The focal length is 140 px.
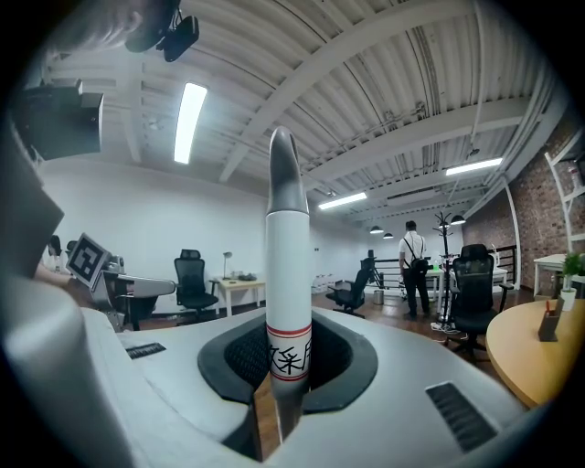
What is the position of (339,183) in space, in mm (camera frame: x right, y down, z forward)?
(2300, -2141, 5892)

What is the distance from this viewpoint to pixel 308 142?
11.848 feet

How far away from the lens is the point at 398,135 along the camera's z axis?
2.70m

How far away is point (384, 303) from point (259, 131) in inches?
275.73

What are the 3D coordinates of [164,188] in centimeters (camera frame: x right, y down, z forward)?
(-392.3, -132.4, 342.8)

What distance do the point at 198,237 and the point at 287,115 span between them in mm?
4333

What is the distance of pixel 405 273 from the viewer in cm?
319.6

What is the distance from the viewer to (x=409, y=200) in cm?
588.9

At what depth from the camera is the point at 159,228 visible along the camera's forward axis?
3.30 metres

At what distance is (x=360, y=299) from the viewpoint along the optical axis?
322.3 centimetres

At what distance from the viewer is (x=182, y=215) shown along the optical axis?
3.79m

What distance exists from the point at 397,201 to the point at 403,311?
543.9 cm

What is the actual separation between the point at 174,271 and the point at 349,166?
20.496 feet

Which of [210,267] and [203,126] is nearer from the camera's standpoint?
[203,126]

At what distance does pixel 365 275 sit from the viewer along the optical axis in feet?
10.21

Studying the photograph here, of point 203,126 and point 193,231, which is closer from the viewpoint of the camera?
point 203,126

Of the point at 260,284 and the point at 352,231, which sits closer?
the point at 260,284
